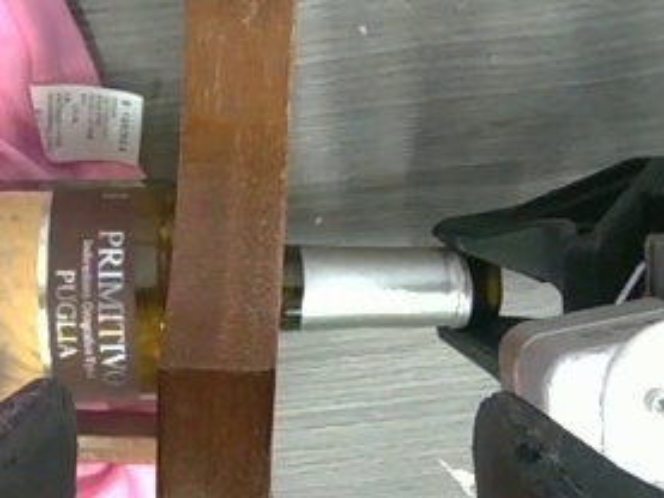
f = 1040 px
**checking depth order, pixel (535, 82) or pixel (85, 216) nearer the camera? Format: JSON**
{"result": "pixel (85, 216)"}

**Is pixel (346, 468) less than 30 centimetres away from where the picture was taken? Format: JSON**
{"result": false}

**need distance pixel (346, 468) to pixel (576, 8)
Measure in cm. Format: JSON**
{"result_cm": 20.3}

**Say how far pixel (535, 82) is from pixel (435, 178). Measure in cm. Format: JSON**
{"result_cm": 5.1}

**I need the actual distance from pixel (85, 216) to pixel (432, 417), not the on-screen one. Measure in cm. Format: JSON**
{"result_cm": 18.3}

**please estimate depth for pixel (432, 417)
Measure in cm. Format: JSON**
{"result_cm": 42.6}

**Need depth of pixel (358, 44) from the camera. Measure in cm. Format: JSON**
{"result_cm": 38.2}

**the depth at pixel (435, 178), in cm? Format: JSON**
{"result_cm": 39.8}

